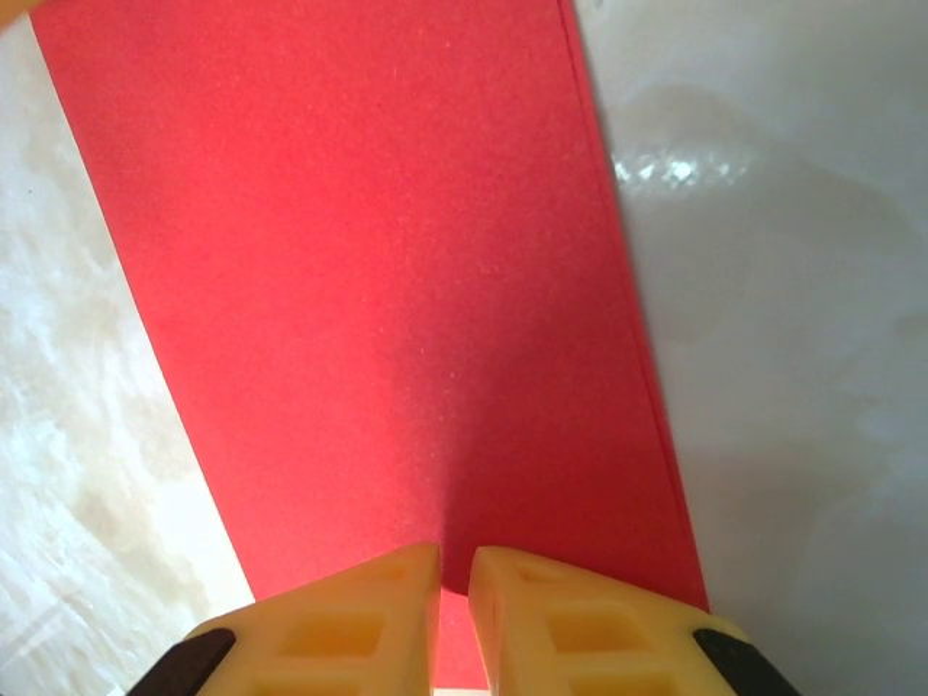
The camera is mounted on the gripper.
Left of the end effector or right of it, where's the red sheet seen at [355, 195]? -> Left
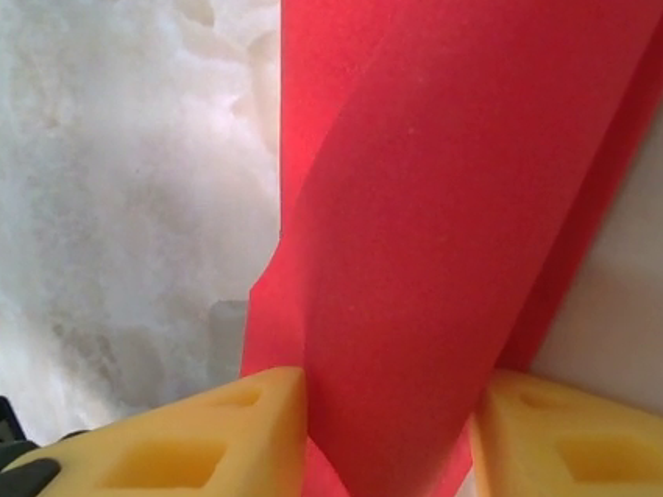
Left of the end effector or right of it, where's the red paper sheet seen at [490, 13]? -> Right
